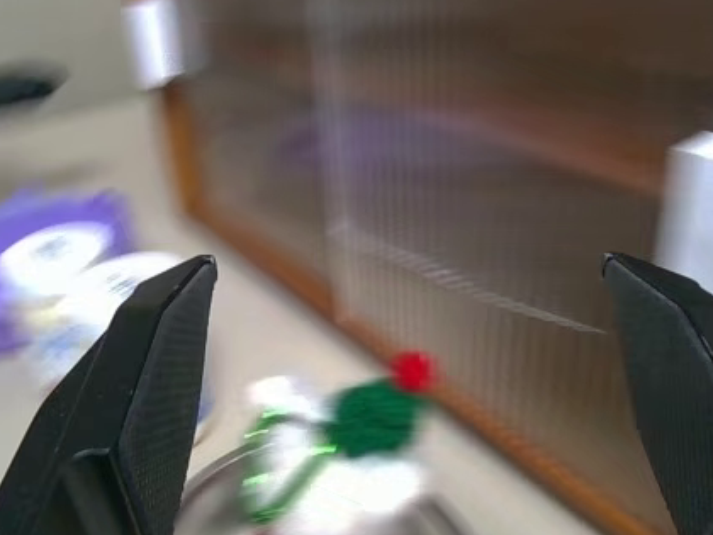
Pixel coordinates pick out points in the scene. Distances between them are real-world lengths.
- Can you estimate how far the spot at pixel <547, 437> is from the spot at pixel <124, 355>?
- Around 251 millimeters.
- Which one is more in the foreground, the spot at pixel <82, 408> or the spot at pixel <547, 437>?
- The spot at pixel <82, 408>.
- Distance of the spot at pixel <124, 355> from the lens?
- Around 78 millimeters.
